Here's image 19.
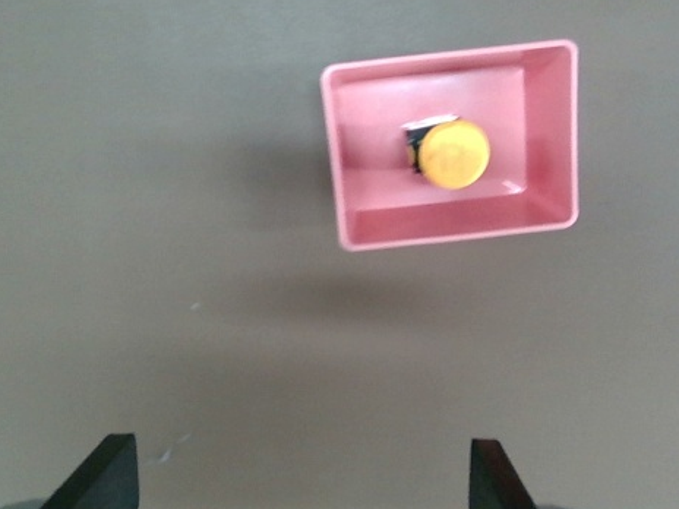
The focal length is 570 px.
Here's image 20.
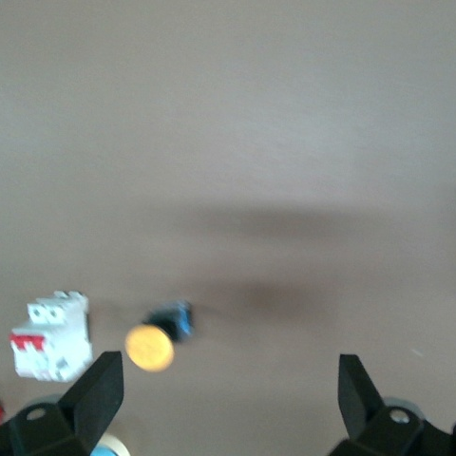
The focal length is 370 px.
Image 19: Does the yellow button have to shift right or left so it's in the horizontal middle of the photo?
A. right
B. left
B
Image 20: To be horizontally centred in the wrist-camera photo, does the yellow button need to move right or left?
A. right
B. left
A
